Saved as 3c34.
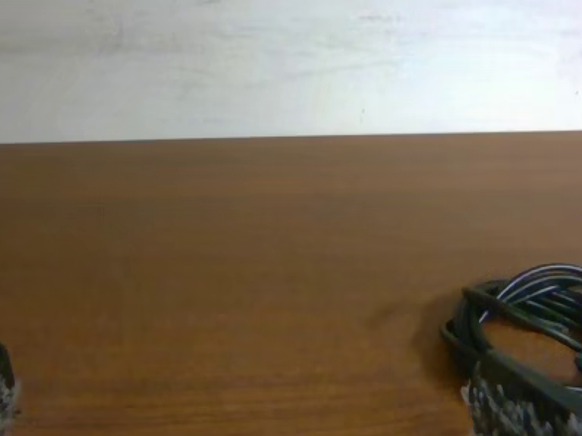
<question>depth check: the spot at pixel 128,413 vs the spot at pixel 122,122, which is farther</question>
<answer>the spot at pixel 122,122</answer>
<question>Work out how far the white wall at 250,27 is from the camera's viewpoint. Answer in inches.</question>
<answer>21.5 inches</answer>
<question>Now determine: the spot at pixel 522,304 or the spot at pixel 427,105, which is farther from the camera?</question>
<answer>the spot at pixel 427,105</answer>
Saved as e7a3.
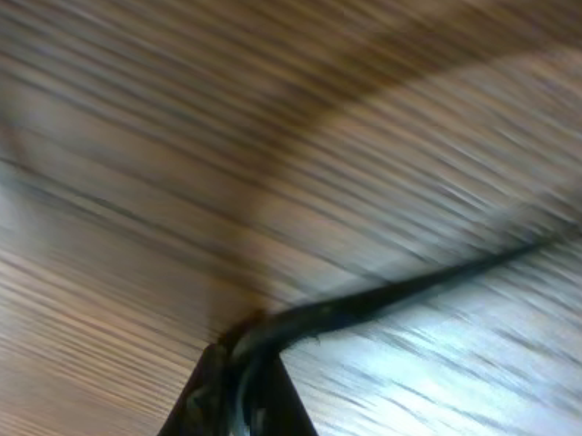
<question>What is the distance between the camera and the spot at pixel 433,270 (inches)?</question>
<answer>3.5 inches</answer>
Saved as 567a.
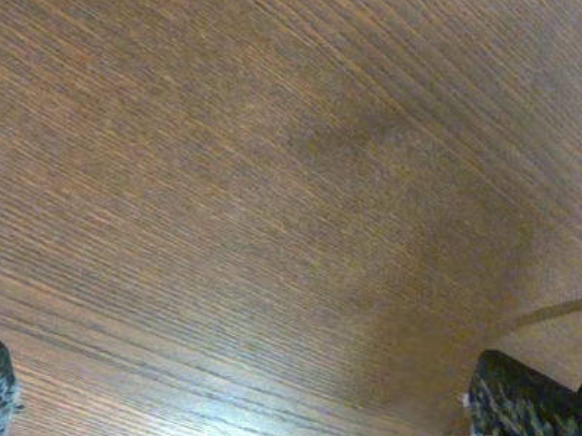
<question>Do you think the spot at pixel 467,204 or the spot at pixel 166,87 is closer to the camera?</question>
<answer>the spot at pixel 166,87</answer>
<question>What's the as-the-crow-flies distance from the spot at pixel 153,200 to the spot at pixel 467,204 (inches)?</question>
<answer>6.2 inches</answer>
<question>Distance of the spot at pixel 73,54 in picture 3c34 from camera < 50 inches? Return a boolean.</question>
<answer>true</answer>
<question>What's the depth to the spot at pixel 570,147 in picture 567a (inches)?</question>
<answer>10.7 inches</answer>
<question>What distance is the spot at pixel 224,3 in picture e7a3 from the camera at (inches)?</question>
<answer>2.7 inches</answer>
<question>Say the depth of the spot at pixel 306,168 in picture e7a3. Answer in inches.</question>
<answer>3.1 inches</answer>
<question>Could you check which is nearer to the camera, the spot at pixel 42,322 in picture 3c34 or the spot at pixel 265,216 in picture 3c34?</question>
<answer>the spot at pixel 42,322 in picture 3c34</answer>
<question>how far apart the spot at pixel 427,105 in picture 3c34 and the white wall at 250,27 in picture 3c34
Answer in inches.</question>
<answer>9.5 inches</answer>
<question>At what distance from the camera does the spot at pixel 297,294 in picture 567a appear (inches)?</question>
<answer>9.0 inches</answer>
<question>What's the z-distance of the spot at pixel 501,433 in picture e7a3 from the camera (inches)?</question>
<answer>4.2 inches</answer>
